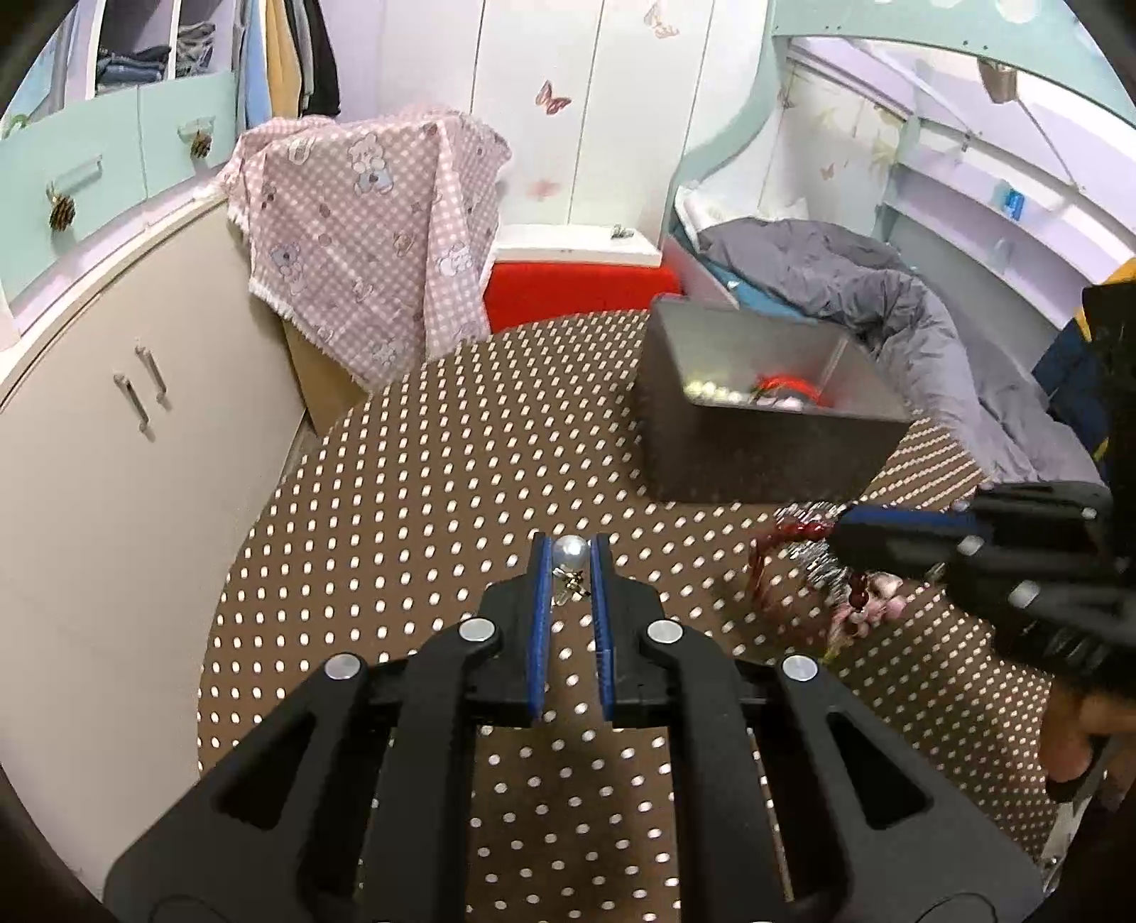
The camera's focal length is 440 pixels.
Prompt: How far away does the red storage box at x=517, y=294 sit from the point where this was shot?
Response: 1325 mm.

